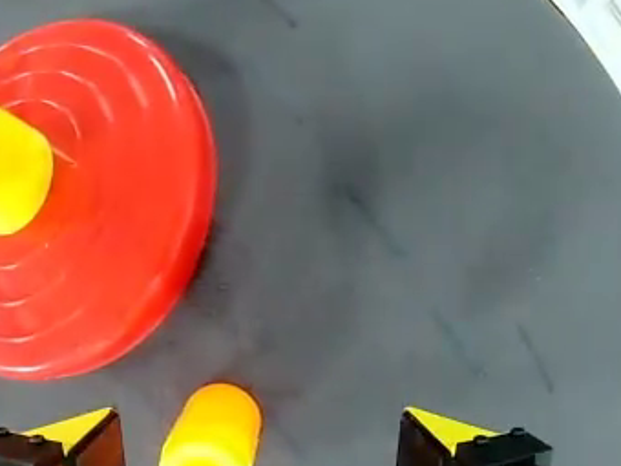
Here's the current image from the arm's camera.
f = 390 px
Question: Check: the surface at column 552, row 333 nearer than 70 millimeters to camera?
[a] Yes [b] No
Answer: b

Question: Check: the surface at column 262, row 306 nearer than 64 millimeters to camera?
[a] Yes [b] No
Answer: b

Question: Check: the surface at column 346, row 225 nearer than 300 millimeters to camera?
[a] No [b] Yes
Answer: b

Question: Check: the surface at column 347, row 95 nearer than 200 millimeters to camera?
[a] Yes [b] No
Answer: a

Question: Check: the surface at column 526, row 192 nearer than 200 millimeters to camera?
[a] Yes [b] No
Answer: a

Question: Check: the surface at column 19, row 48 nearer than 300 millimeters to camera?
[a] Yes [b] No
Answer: a

